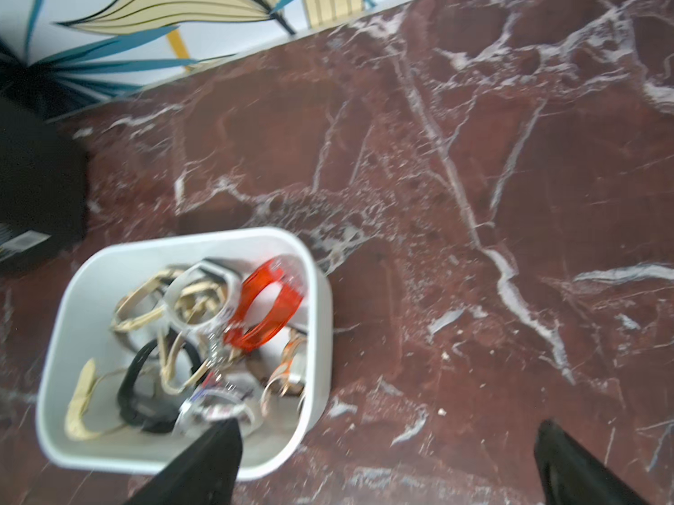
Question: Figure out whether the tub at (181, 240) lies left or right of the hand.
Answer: left

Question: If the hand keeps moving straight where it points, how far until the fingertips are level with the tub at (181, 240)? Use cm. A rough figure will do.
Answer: 18

